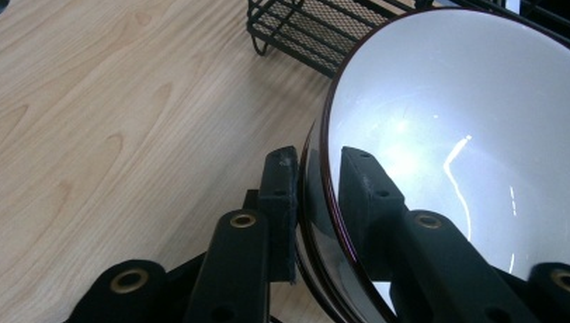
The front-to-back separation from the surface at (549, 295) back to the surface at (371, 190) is 24 mm.
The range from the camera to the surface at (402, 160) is 165 mm.
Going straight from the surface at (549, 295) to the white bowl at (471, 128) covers 130 mm.
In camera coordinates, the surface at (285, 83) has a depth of 232 mm.
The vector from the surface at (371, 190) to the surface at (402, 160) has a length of 97 mm.
